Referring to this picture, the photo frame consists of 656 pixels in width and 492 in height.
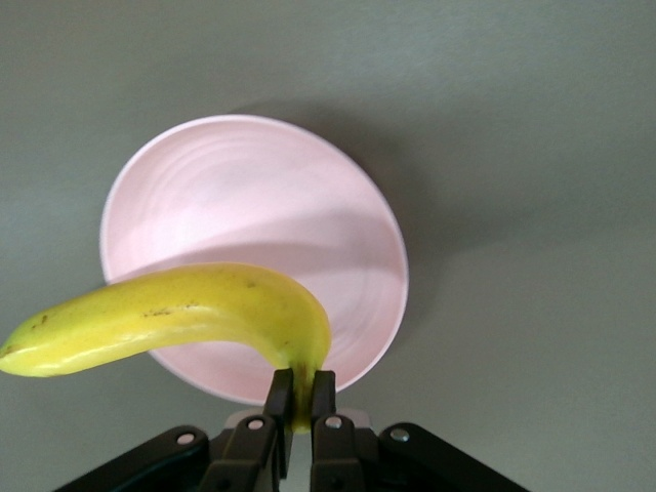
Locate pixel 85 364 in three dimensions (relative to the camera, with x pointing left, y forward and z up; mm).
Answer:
(124, 200, -59)

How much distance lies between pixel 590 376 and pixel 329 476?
257mm

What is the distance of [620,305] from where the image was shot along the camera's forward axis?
24.8 centimetres

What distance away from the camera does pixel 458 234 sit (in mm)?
246

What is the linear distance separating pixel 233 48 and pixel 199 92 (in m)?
0.03

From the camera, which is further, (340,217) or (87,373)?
(87,373)

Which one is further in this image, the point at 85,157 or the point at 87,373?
the point at 87,373

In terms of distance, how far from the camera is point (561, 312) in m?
0.26

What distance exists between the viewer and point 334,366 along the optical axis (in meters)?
0.27

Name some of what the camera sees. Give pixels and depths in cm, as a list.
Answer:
- pink plate [236, 205]: 25.3 cm

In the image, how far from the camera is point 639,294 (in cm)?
24.4

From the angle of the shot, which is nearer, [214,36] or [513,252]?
[214,36]

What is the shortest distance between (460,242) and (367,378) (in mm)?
123

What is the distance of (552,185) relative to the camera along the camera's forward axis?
0.23 meters

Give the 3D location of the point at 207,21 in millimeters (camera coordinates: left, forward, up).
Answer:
(70, 223, 128)

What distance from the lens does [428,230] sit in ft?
0.81

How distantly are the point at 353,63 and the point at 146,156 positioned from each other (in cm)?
13.1

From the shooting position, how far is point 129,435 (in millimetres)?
354
